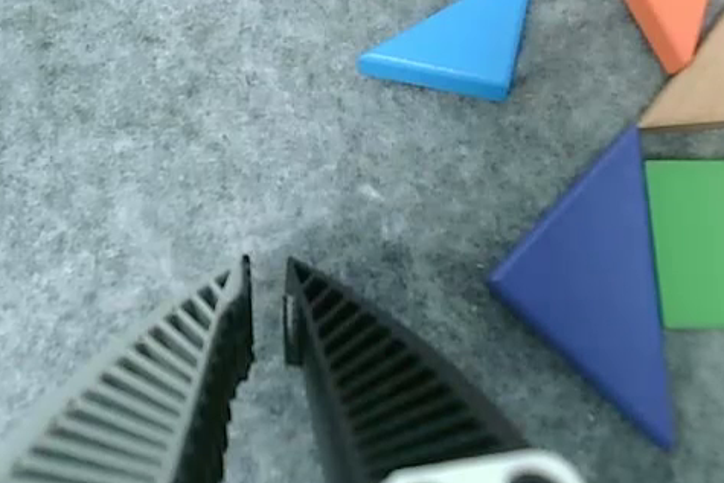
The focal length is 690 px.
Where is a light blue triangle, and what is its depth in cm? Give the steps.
Pixel: (454, 46)
Endpoints: (443, 7), (494, 99)
Apparent size = √((494 - 443)² + (99 - 7)²) = 105 px
Actual size ≈ 2.3 cm
Depth = focal length · actual size / apparent size = 690 · 2.3 / 105 = 15.1 cm
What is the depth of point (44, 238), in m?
0.15
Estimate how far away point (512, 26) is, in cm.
14.7
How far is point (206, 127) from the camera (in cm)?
15.2
